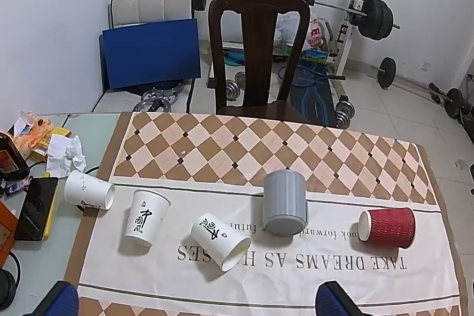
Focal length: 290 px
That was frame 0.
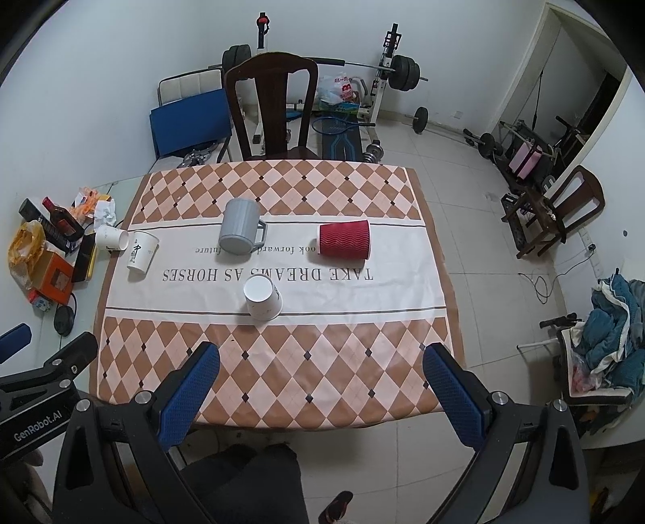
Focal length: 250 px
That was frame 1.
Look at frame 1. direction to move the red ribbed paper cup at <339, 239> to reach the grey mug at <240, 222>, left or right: left
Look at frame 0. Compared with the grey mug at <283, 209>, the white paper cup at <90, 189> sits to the left in the photo.
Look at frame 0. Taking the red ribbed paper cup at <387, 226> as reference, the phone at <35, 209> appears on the left side in the photo.
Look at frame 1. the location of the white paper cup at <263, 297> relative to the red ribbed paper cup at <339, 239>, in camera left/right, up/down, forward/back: 13.4 cm left, 11.0 cm down and 8.7 cm back
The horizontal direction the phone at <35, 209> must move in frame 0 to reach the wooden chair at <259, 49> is right.
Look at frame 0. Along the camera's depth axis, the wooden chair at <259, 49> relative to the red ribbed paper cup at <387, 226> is farther.
